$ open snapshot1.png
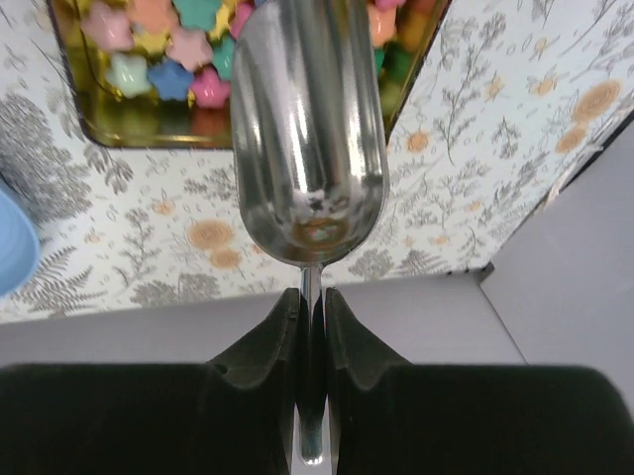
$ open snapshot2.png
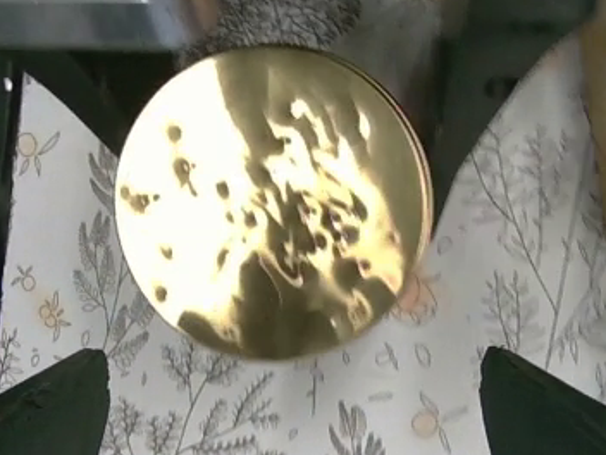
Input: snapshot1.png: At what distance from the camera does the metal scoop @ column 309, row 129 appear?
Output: about 4.4 inches
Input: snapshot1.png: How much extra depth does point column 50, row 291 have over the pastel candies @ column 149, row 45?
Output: about 6.1 inches
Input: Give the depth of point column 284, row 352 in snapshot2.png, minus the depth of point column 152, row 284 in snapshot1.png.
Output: -8.3 inches
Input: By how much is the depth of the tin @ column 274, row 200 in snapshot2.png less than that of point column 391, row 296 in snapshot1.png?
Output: 14.2 inches
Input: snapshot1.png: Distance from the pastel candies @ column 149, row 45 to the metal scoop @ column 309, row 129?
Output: about 5.6 inches
